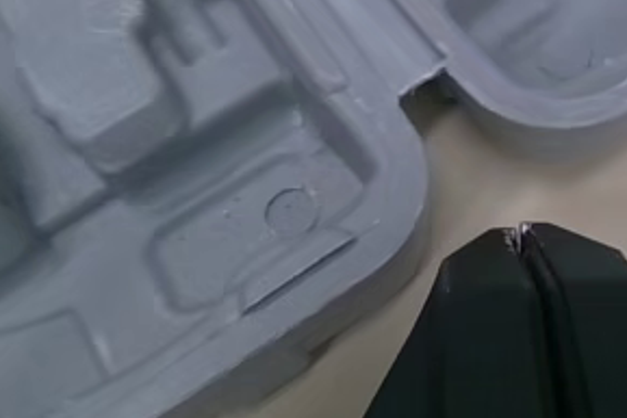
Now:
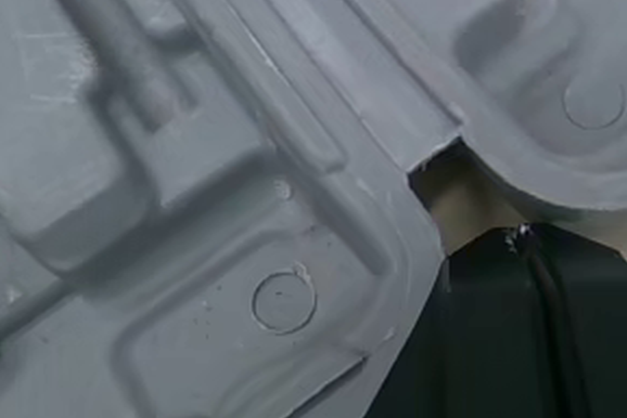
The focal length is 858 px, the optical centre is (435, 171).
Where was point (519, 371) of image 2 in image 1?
on the gripper
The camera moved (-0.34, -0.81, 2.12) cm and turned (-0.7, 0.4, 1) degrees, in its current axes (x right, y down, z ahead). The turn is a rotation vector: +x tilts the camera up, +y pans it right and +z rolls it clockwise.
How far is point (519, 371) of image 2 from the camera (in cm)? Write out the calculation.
In image 1: it moves with the camera, so can't triangulate
Depth ≈ 6.6 cm
